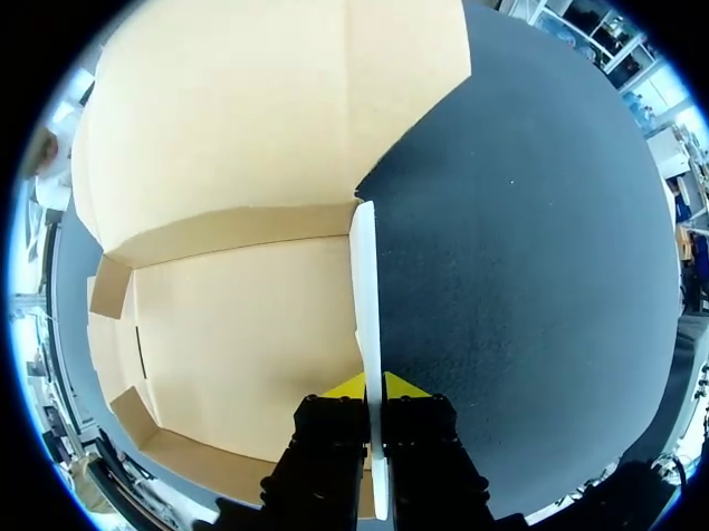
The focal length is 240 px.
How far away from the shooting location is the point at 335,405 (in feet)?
0.228

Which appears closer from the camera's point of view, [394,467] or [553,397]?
[394,467]

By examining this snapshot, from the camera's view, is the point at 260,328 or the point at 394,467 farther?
the point at 260,328

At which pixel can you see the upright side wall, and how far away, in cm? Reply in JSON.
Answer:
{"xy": [366, 288], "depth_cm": 7.5}

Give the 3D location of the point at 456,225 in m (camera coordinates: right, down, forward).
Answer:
(0.051, -0.021, 0.111)

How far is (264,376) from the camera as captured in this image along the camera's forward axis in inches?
4.37

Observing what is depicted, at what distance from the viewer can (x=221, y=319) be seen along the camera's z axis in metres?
0.116

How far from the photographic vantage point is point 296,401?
0.110 meters

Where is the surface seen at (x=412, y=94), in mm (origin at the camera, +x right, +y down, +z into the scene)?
(35, -115, 122)

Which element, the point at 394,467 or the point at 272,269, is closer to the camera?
the point at 394,467

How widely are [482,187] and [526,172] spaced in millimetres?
40

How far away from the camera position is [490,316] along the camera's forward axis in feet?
0.341

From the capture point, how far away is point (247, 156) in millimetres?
119

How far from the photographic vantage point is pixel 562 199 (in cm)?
10.7

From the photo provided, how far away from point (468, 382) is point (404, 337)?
0.044 m

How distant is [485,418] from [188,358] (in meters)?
0.188

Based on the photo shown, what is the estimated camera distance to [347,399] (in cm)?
7.2

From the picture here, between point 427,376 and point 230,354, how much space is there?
0.355 feet
